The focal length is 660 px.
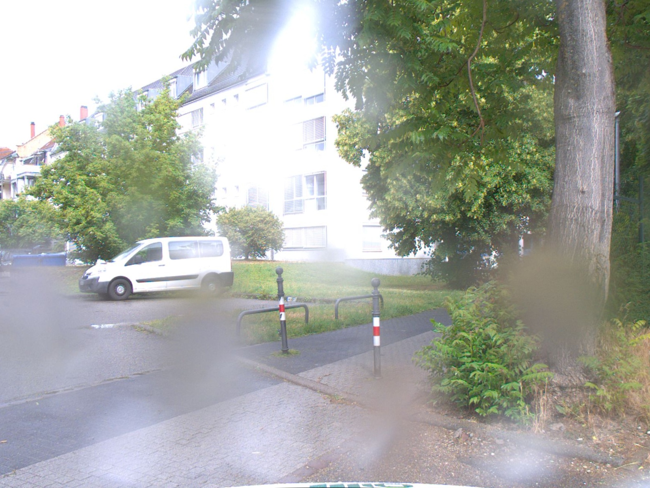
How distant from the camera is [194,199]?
2881cm

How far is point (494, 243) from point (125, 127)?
55.9 feet

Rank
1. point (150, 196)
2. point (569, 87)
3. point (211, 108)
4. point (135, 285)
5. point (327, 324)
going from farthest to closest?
point (211, 108) > point (150, 196) > point (135, 285) > point (327, 324) > point (569, 87)

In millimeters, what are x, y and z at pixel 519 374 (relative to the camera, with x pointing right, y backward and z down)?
(1523, -5134, 975)

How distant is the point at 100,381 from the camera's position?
7327 millimetres

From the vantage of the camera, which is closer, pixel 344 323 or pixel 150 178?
pixel 344 323

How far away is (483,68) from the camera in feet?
24.4

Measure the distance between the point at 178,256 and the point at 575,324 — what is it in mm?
17332

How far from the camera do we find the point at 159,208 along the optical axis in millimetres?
28194

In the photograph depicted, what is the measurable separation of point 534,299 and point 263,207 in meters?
33.3

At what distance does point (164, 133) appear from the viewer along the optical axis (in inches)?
1166

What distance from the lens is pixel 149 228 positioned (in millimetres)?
28291

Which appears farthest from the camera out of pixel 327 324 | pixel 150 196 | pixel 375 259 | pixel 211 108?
pixel 211 108

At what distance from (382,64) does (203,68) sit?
2.37m

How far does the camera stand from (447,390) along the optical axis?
5.43 meters

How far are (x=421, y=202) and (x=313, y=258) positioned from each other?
1992 centimetres

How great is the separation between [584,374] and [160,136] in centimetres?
2614

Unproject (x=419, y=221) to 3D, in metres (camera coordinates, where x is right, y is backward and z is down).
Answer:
(3.12, -21.75, -0.70)

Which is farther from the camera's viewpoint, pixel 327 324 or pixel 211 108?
pixel 211 108

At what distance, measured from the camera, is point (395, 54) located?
19.2 ft

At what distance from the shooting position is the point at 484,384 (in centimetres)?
540

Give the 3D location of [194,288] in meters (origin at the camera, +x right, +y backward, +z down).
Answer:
(-4.28, -21.48, 1.37)
